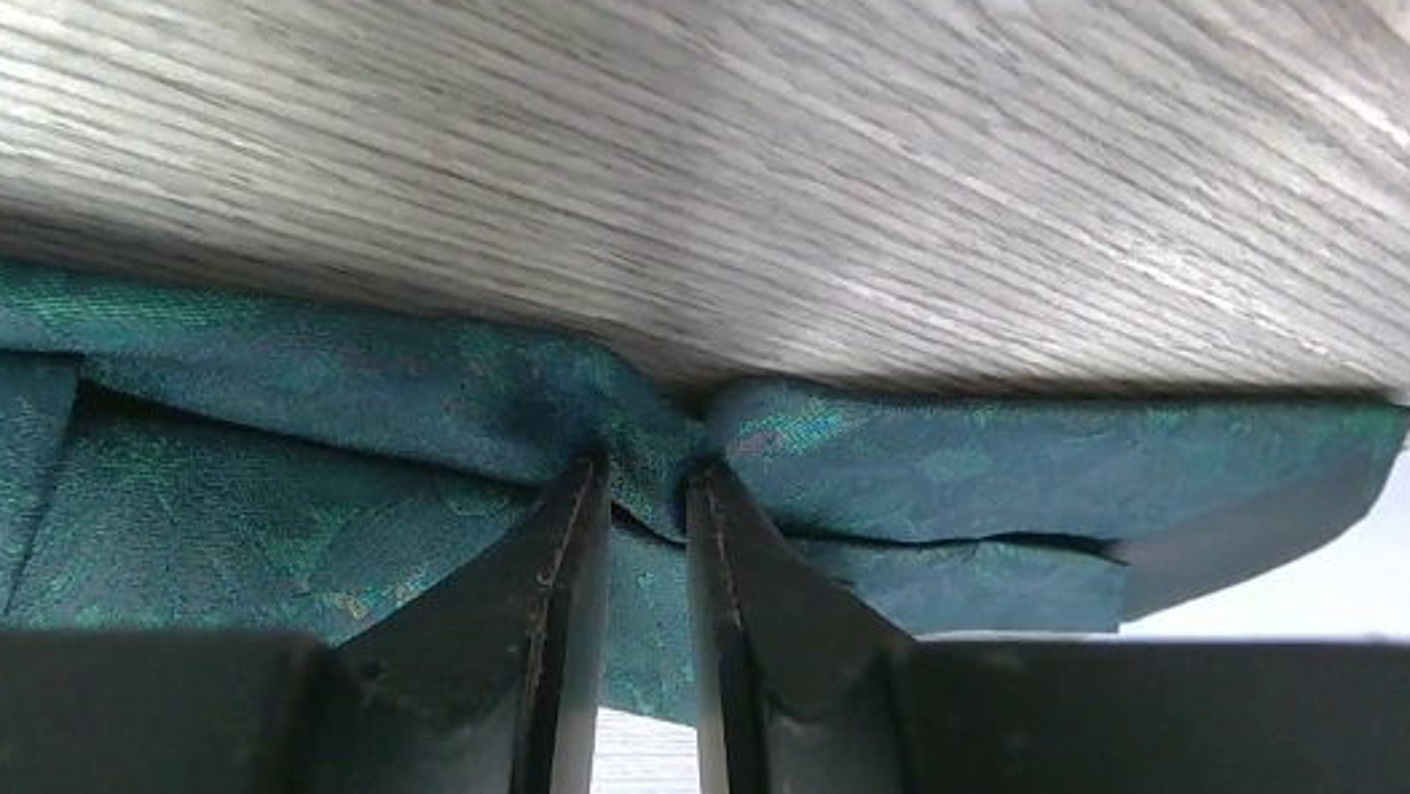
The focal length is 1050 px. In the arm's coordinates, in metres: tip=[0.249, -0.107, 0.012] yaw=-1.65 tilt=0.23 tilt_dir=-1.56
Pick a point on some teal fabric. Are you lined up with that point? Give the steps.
Teal fabric: pixel (38, 443)
Where the gripper would land: (638, 476)
Error right in the picture ≈ -0.066 m
Error up in the picture ≈ 0.035 m
Picture right, in the arm's axes = (cos(yaw), sin(yaw)) = (cos(-1.65), sin(-1.65)) = (-0.079, -0.997)
Picture up, in the arm's axes = (-sin(yaw), cos(yaw)) = (0.997, -0.079)
Move = error right × picture right + error up × picture up = -0.066 × (-0.079, -0.997) + 0.035 × (0.997, -0.079) = (0.040, 0.063) m
Goal = tip + move = (0.249, -0.107) + (0.040, 0.063) = (0.289, -0.044) m
Length of the move = √(0.040² + 0.063²) = 0.075 m
Lined up (within 0.02 m)? 0.075 ≥ 0.02, so no
